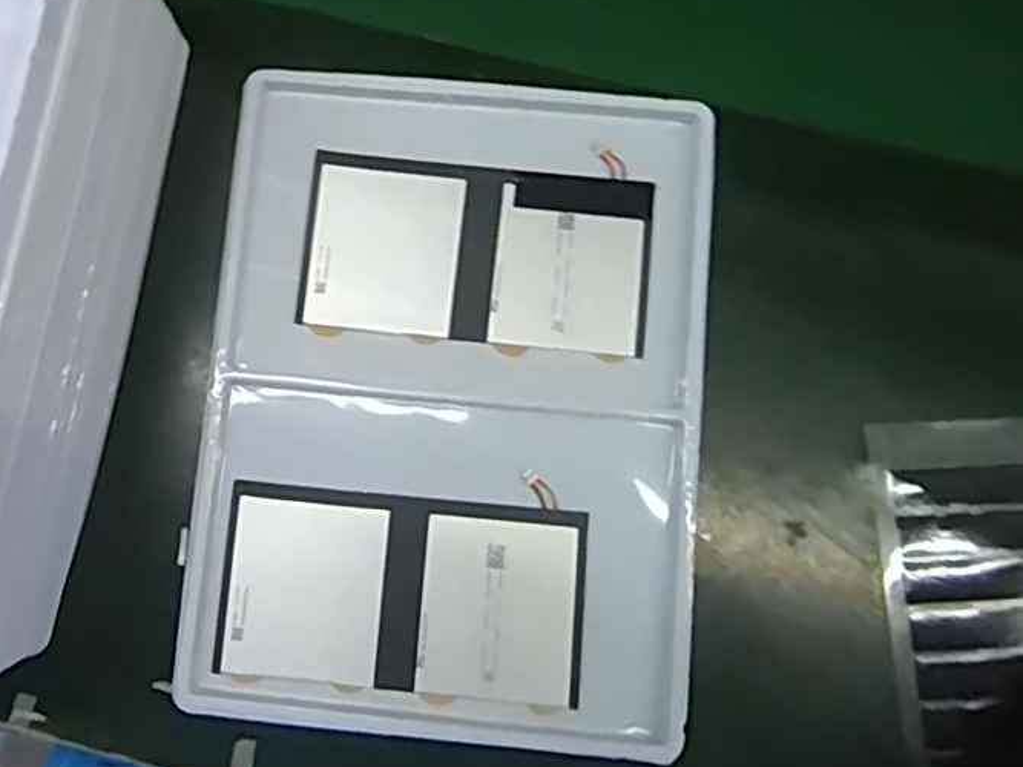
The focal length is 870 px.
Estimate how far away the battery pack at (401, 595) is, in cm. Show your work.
Opposite edges: (224, 578), (582, 613)
Real size ≈ 17.7 cm
Size in the image = √((582 − 224)² + (613 − 578)²) = 360 px
Distance = focal length × real size ÷ size in the image = 870 × 17.7 ÷ 360 = 42.8 cm
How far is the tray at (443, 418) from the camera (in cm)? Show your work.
Opposite edges: (443, 80), (443, 743)
Real size ≈ 33.1 cm
Size in the image = 743 − 80 = 663 px
Distance = focal length × real size ÷ size in the image = 870 × 33.1 ÷ 663 = 43.4 cm
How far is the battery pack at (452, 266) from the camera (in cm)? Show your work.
Opposite edges: (305, 246), (646, 278)
Real size ≈ 17.6 cm
Size in the image = √((646 − 305)² + (278 − 246)²) = 342 px
Distance = focal length × real size ÷ size in the image = 870 × 17.6 ÷ 342 = 44.8 cm
